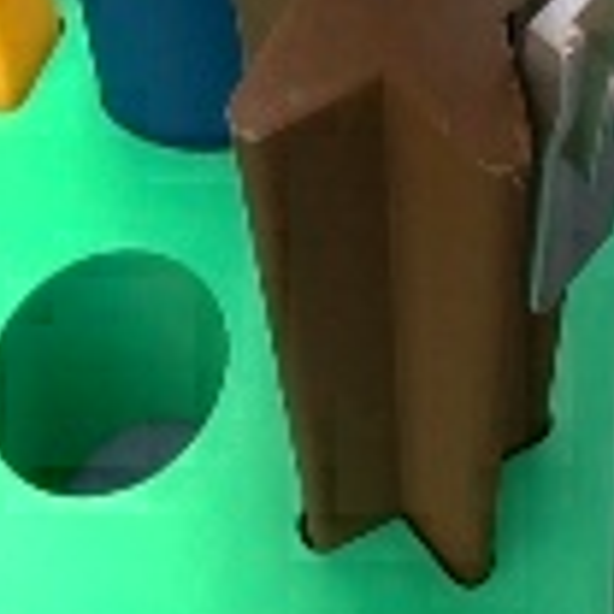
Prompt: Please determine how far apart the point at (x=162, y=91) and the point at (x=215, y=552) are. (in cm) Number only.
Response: 9.3

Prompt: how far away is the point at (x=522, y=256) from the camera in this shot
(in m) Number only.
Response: 0.129

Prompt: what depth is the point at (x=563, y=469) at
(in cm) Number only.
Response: 18.5

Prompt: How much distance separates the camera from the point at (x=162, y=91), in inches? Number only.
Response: 9.2

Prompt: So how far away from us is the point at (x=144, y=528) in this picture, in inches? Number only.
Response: 7.3

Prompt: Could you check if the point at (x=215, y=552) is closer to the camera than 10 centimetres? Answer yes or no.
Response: no

